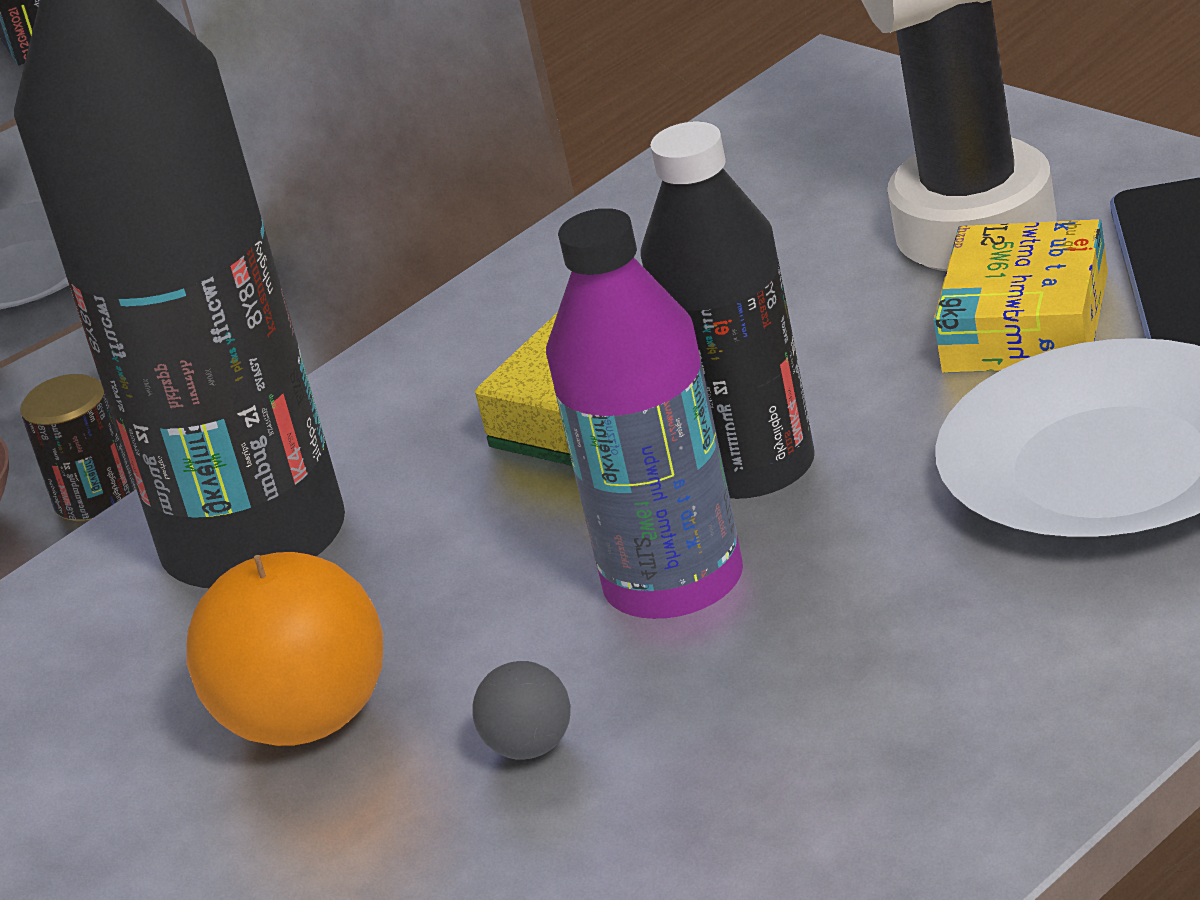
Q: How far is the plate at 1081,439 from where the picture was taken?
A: 1.47 m.
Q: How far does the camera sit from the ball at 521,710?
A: 1.34 m.
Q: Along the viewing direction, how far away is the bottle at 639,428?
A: 1.38 m.
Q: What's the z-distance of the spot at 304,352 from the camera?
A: 2.93 m.
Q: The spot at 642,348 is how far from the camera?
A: 1.36 m.
